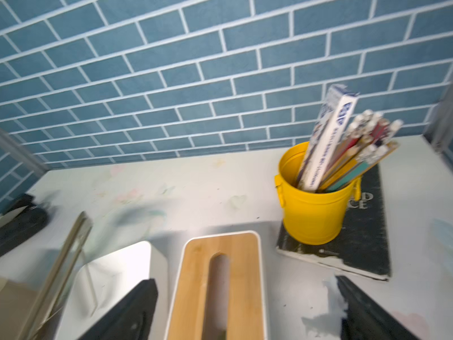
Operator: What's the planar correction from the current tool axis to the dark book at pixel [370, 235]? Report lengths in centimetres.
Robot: 19.4 right, 11.2 down
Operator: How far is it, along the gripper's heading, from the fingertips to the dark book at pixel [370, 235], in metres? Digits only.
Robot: 0.156
